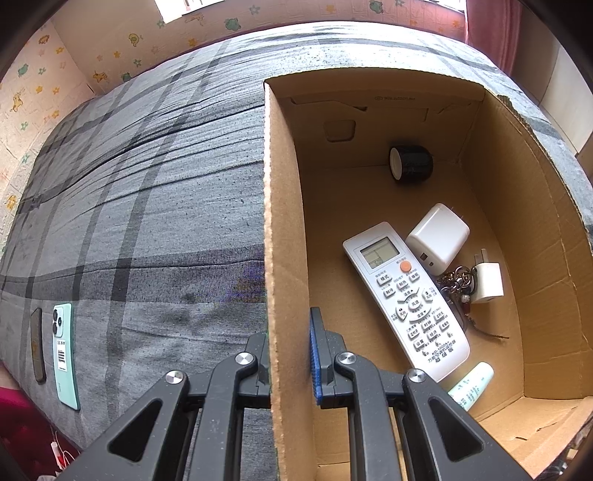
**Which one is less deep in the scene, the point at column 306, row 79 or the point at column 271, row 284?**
The point at column 271, row 284

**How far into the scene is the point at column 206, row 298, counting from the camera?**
195 mm

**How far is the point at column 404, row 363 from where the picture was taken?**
150 mm

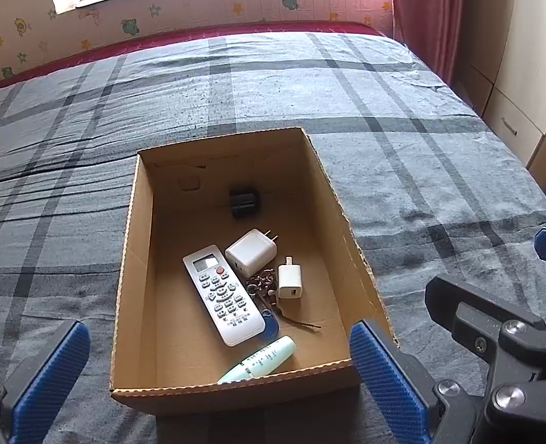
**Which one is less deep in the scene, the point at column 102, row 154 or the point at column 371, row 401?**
The point at column 371, row 401

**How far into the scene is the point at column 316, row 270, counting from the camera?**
390 mm

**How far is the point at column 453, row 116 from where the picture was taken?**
658 mm

